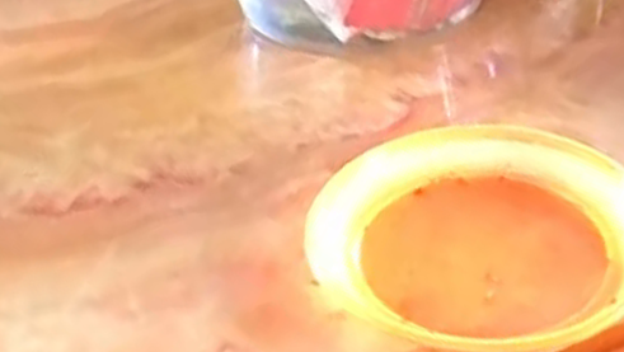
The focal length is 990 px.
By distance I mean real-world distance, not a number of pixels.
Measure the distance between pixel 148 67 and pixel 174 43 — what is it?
4.7 centimetres

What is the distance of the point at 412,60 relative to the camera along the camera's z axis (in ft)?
2.833

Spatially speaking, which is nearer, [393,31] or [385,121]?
[385,121]

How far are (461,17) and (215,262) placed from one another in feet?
1.203

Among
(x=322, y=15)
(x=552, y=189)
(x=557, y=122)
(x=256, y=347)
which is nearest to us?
(x=256, y=347)

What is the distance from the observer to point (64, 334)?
627mm

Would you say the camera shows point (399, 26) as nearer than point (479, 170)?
No

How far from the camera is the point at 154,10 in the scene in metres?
0.989

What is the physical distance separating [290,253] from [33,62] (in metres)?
0.368

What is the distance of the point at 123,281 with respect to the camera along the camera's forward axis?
2.167 feet

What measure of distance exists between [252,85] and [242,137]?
0.087 m

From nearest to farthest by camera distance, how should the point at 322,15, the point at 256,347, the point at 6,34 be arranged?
the point at 256,347
the point at 322,15
the point at 6,34

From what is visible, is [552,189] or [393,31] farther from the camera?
[393,31]

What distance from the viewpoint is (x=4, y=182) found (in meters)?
0.772

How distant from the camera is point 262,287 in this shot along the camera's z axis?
25.52 inches

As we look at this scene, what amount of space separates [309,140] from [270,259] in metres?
0.139

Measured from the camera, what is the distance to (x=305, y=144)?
0.773 meters

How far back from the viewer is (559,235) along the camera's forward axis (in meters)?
0.655

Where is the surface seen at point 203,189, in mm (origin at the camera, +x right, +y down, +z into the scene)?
(-80, 11, 748)

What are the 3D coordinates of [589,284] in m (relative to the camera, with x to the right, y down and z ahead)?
(0.176, 0.068, 0.612)

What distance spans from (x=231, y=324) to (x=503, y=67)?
372 mm

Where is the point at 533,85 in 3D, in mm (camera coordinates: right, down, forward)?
(187, -77, 831)

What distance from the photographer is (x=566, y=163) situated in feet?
2.283
